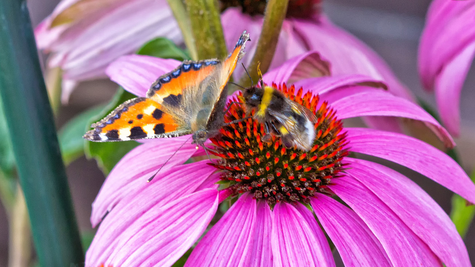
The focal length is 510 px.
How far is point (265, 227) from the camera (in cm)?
12.1
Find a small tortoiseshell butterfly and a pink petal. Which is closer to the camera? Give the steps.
Small tortoiseshell butterfly: pixel (175, 103), depth ≈ 14.2 cm
Pink petal: pixel (160, 232), depth ≈ 11.5 cm
Compare the depths: 11.5 < 14.2
Closer: pink petal
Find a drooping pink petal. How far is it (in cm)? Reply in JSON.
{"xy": [149, 200], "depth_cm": 12.4}
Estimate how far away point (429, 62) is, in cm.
16.0
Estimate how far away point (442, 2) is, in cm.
16.0
